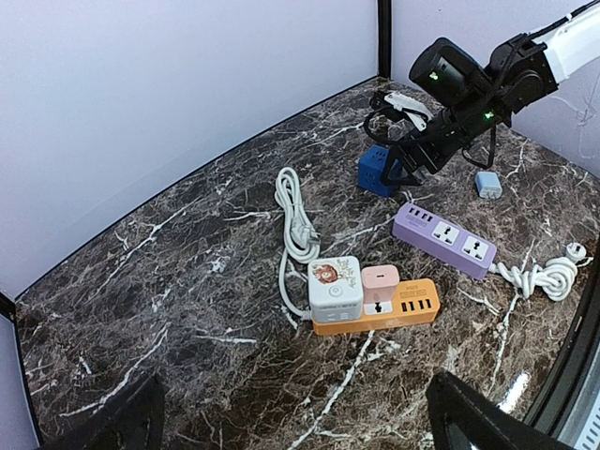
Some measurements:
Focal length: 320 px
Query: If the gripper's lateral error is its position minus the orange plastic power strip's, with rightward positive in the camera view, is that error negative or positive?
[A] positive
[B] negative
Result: B
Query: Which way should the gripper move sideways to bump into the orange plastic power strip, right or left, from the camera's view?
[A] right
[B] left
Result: A
